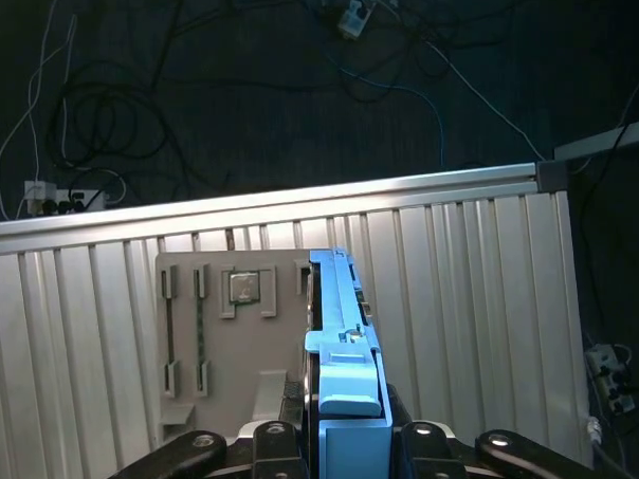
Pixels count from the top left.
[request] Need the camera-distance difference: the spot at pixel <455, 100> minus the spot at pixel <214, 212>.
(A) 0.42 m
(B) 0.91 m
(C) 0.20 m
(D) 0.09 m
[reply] B
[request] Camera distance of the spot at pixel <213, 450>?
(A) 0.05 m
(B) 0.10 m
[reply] B
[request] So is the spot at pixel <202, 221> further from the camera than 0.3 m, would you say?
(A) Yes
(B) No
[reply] A
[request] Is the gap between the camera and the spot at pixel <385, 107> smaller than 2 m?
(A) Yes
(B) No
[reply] A
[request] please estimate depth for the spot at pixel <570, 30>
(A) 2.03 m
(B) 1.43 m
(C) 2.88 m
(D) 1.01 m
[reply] B
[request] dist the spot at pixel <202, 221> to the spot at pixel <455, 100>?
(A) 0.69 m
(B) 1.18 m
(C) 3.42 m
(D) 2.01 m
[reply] B
